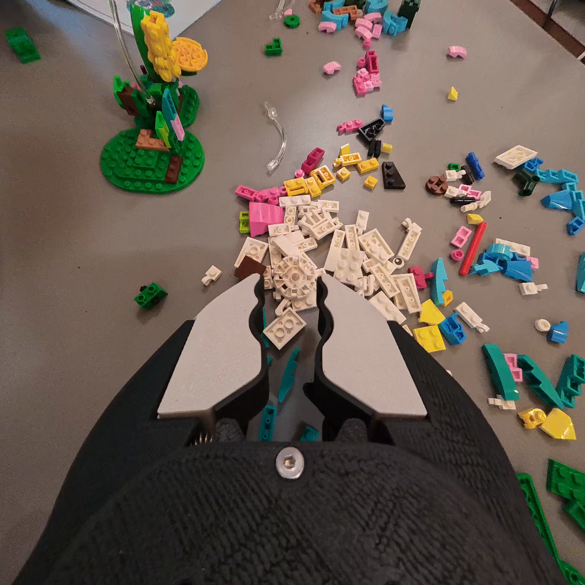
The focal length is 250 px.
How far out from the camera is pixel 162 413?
0.207ft

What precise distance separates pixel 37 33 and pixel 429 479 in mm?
442

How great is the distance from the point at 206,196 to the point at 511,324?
0.23 m

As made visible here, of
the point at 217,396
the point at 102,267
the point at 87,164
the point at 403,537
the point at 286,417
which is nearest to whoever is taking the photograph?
the point at 403,537

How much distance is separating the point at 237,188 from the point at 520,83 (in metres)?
0.28

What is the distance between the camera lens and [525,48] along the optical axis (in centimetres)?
24.3

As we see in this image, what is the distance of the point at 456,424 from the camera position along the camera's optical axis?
2.37 inches

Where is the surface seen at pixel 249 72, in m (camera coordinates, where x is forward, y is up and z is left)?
(0.229, 0.205, 0.040)

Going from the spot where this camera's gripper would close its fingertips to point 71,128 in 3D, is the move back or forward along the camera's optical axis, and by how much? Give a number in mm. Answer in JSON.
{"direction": "forward", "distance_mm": 62}

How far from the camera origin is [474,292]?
6.71 inches

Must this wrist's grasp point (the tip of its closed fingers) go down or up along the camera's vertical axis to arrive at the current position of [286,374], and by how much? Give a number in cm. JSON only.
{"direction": "down", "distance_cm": 5.6}

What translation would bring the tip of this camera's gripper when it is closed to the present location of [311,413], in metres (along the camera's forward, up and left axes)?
(0.003, -0.081, -0.012)

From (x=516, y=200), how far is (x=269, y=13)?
0.30m

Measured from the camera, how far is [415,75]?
0.759ft

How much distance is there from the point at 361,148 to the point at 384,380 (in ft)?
0.66

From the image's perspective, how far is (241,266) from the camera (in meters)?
0.17

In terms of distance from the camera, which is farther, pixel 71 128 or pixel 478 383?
pixel 71 128

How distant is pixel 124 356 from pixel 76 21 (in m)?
0.34

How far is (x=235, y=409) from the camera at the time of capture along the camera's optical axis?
6.8cm

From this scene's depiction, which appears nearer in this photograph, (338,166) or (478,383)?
(478,383)

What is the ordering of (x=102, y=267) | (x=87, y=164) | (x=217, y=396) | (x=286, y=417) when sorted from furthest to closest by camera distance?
1. (x=87, y=164)
2. (x=102, y=267)
3. (x=286, y=417)
4. (x=217, y=396)

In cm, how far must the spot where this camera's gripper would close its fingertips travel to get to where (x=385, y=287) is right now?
6.4

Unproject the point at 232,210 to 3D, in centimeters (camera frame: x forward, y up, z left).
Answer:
(18.7, 6.2, 4.5)

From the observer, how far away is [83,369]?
0.15m

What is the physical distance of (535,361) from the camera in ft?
0.52

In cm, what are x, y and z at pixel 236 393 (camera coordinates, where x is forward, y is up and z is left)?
(6.7, -2.8, 1.5)

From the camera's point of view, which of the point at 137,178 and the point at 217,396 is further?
the point at 137,178
